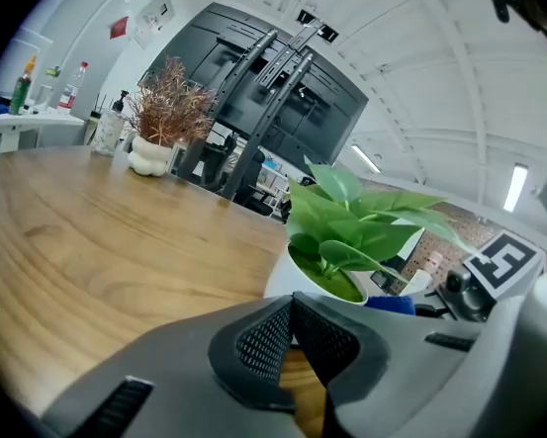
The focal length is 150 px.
The distance from the camera to the spot at <170, 165> is 190.8 cm.
The camera is separated from the spot at <289, 301> by 9.6 cm.
The spot at <244, 189> lies at roughly 193.3 cm from the camera.
The z-distance from the camera to the spot at <199, 234> is 23.5 cm.
Measured from the camera, the farther of the spot at <296, 103> and the spot at <267, 203> is the spot at <267, 203>.
The camera is separated from the spot at <230, 286> by 17.0 cm.
